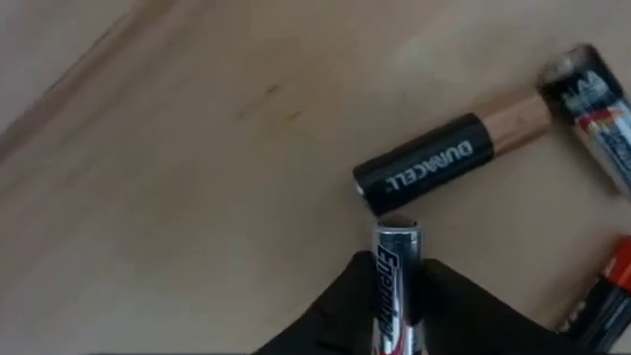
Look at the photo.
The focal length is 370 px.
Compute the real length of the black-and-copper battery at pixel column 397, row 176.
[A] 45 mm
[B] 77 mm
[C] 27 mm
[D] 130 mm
A

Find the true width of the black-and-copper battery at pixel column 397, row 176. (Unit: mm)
12 mm

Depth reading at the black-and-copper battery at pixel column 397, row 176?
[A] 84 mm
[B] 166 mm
A

